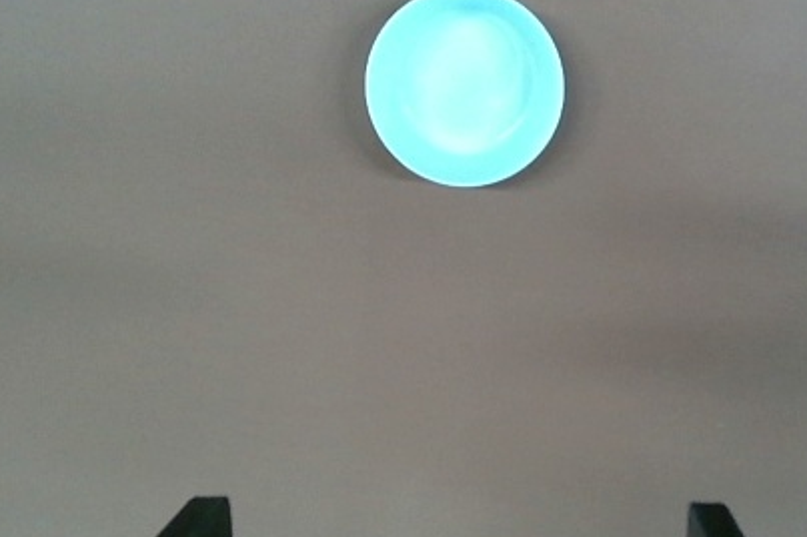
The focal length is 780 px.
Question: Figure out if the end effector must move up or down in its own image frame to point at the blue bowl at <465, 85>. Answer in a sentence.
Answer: Move up in the image.

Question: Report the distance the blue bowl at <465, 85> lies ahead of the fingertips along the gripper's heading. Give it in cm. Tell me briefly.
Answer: Something like 36.0 centimetres.

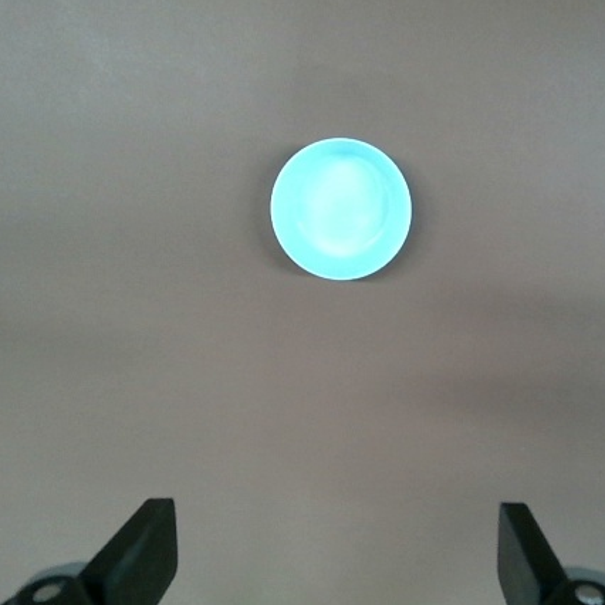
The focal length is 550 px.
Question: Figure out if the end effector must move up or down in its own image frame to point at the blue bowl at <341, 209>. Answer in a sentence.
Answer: Move up in the image.

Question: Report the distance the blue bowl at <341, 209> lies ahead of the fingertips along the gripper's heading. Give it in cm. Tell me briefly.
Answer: Something like 36.1 centimetres.

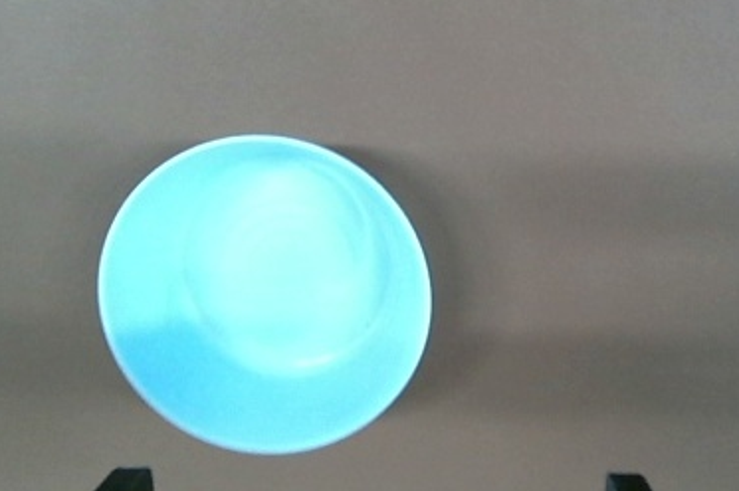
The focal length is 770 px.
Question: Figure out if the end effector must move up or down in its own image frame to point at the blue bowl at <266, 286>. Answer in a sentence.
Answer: Move up in the image.

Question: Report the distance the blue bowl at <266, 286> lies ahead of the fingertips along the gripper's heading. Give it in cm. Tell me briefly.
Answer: Something like 15.5 centimetres.

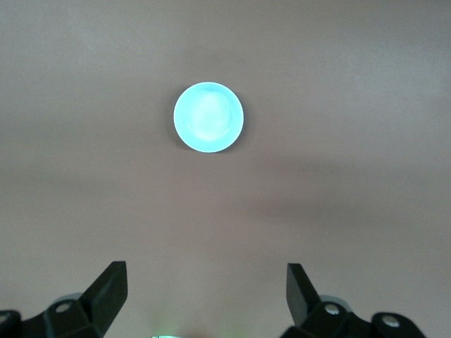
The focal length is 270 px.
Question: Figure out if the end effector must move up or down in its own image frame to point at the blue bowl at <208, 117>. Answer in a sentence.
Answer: Move up in the image.

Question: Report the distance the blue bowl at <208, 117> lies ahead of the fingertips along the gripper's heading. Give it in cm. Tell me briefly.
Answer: Something like 36.1 centimetres.

